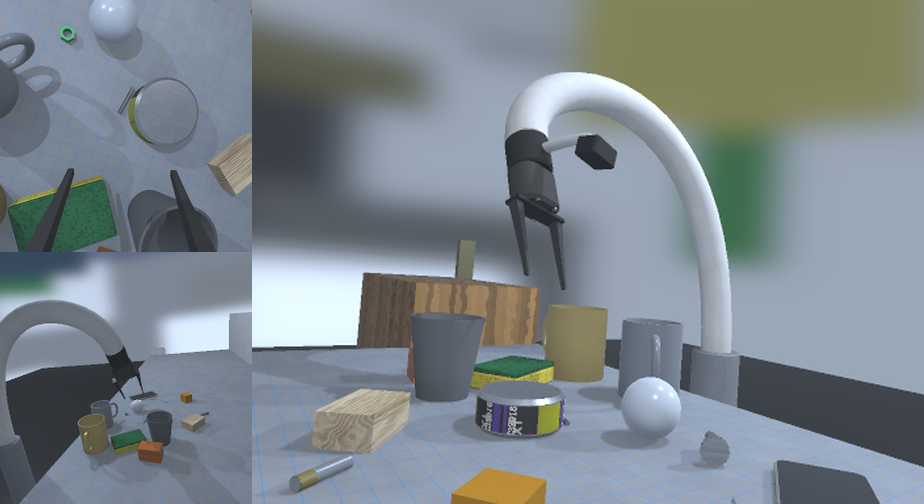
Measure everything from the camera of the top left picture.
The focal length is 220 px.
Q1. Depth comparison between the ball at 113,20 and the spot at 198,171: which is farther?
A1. My answer is the spot at 198,171.

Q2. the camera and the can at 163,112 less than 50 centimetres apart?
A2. yes

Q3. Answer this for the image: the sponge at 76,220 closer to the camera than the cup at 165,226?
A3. yes

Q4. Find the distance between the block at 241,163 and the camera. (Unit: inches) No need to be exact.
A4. 12 inches, roughly.

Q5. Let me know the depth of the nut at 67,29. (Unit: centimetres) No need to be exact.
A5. Approximately 27 centimetres.

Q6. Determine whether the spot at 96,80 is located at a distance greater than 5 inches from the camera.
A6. yes

